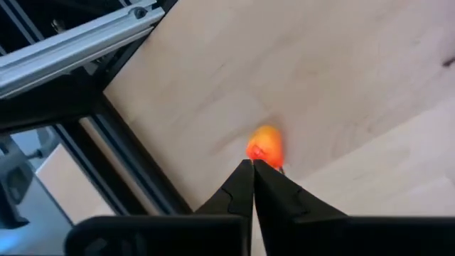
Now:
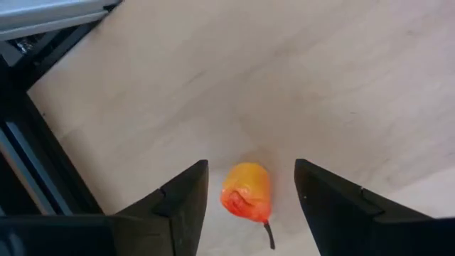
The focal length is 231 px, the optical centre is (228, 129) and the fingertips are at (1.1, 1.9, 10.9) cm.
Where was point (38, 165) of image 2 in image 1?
[122, 145]
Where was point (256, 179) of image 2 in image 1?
[270, 137]
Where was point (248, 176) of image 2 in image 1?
[264, 135]
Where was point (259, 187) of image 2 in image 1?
[272, 141]
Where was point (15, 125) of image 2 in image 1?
[102, 115]
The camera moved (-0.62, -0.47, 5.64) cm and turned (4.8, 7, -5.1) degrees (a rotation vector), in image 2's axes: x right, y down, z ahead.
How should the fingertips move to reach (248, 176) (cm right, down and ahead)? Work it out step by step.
Match in image 1: (264, 135)
Lens distortion: small
Corrected for the turn = (264, 135) rotated by (-4.8, -7, 5.1) degrees = (234, 156)
Disparity in y = 156 - 176 = -20 px
Pixels from centre = 156 - 129 = 27 px
Depth = (focal length · move down - pixels from centre · move ahead) / disparity = (231 · (-0.47) - 27 · 5.64) / (-20) = (-108.57 - 152.28) / (-20) = -260.85 / (-20) = 13.0 cm
Right of the camera = (x - centre x) · depth / focal length = (248 - 228) · 13.0 / 231 = 1.1 cm
Down from the camera = (y - centre y) · depth / focal length = (176 - 129) · 13.0 / 231 = 2.6 cm
Offset = (right, down, depth) - fingertips = (1.1, 2.6, 13.0) - (1.1, 1.9, 10.9) = (0.0, 0.7, 2.1) cm
Between the fingers? no
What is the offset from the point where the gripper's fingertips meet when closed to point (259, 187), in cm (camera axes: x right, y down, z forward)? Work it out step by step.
Match in image 1: (272, 141)
Lens distortion: small
Corrected for the turn = (272, 141) rotated by (-4.8, -7, 5.1) degrees = (241, 163)
Disparity in y = 163 - 187 = -24 px
Pixels from centre = 163 - 129 = 34 px
Depth = (focal length · move down - pixels from centre · move ahead) / disparity = (231 · (-0.47) - 34 · 5.64) / (-24) = (-108.57 - 191.76) / (-24) = -300.33 / (-24) = 12.5 cm
Right of the camera = (x - centre x) · depth / focal length = (259 - 228) · 12.5 / 231 = 1.7 cm
Down from the camera = (y - centre y) · depth / focal length = (187 - 129) · 12.5 / 231 = 3.1 cm
Offset = (right, down, depth) - fingertips = (1.7, 3.1, 12.5) - (1.1, 1.9, 10.9) = (0.6, 1.2, 1.6) cm
Between the fingers? maybe
